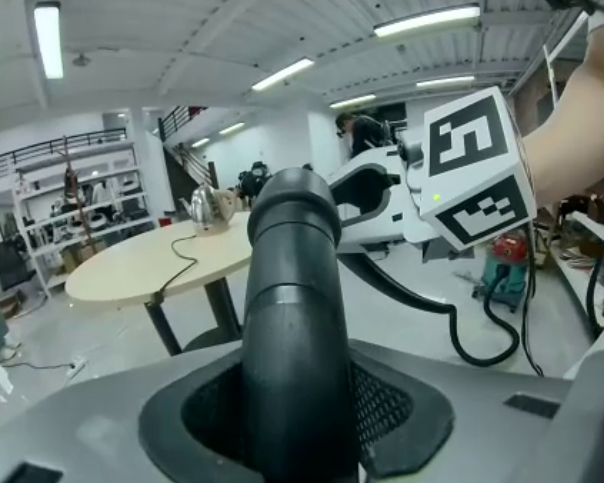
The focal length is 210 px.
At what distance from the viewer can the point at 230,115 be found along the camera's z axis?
5.17 m

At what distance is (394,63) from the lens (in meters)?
3.39

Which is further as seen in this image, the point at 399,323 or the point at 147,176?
the point at 147,176

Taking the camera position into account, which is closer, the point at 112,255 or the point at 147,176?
the point at 112,255

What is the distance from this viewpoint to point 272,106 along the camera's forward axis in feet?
16.04

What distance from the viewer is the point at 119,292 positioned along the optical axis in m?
0.46

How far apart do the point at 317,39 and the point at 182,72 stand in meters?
2.05

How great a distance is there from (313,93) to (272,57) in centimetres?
215.6

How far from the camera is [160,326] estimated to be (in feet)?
3.09

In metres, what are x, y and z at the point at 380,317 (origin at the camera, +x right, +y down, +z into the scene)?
(0.528, 0.513, 1.378)

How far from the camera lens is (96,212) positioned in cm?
256.7

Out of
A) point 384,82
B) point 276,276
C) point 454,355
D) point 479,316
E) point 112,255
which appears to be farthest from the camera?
point 384,82

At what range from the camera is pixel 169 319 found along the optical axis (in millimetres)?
1555

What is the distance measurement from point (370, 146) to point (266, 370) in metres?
2.29

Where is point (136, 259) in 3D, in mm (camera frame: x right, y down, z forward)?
(-616, 71, 684)

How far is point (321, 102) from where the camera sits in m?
4.99

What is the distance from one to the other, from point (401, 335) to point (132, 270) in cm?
139.1

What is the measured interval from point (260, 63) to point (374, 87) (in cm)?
292.2

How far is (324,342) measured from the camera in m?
0.08

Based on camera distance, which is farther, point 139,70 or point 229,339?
point 139,70

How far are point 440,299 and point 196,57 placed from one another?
3.81 m

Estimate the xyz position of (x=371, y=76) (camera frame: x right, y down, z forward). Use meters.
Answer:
(1.634, -3.736, 4.091)

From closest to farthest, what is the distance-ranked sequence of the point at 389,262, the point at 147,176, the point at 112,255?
the point at 112,255, the point at 389,262, the point at 147,176
